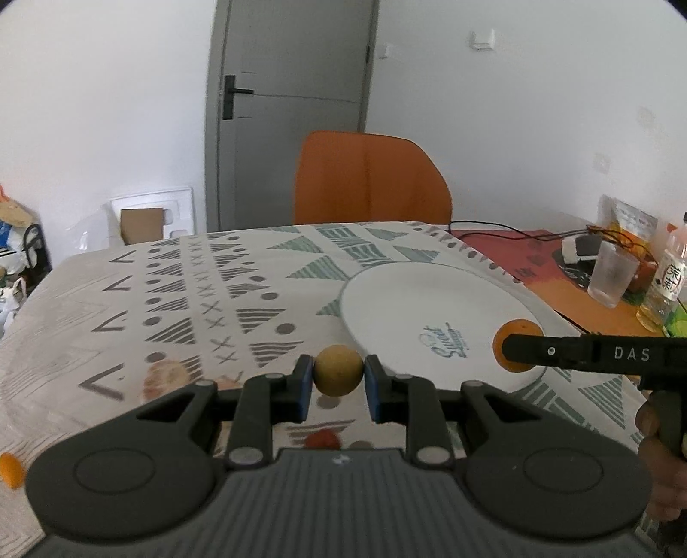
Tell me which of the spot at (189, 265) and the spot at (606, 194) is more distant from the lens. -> The spot at (606, 194) is further.
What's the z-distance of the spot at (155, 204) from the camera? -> 1407 mm from the camera.
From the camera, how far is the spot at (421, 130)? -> I'd say 1278 mm.
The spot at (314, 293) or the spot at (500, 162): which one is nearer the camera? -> The spot at (314, 293), it seems.
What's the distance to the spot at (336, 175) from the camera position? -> Estimated at 773 mm.
